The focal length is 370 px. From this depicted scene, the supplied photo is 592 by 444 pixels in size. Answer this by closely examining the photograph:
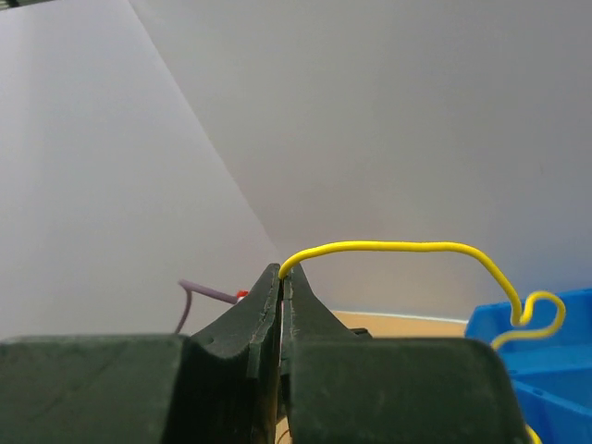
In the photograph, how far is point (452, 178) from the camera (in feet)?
2.012

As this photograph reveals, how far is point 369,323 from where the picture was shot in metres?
0.904

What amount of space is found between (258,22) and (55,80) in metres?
0.404

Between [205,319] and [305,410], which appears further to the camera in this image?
[205,319]

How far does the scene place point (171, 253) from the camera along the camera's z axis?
2.640 ft

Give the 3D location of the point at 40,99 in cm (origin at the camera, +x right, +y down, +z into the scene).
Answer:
(-47.8, -23.3, 67.0)

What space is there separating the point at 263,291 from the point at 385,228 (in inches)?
26.58

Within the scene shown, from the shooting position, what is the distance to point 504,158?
54.9cm

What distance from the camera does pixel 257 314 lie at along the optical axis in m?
0.091

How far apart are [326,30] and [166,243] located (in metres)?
0.531

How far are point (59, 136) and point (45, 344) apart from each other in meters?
0.792

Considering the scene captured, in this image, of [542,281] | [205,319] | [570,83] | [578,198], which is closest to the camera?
[570,83]

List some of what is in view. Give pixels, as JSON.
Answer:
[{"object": "cable", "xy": [407, 245]}]

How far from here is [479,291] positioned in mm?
708

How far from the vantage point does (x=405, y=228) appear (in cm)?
72.7

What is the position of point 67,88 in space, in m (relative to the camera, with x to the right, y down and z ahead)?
(-0.447, -0.265, 0.702)

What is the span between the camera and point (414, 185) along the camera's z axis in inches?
26.03

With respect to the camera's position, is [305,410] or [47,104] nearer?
[305,410]
